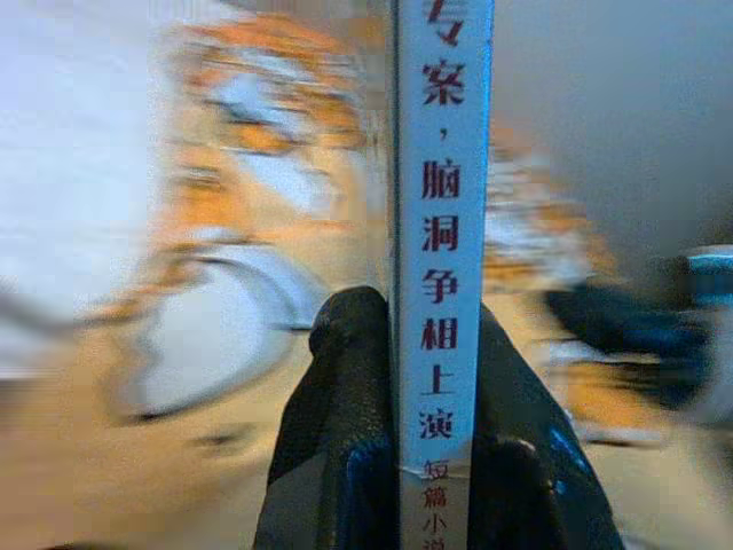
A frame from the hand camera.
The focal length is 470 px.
* **which farther the spot at pixel x=238, y=47 vs the spot at pixel x=223, y=186:** spot at pixel x=238, y=47
* **the spot at pixel x=511, y=253 z distance from camera (millimeters):** 722
* **viewer distance to the spot at pixel x=189, y=474 (millimeters):** 268
* **the spot at pixel x=55, y=230 depth (millimeters):** 364
* **the spot at pixel x=259, y=32 distance to camera (millimeters):** 981
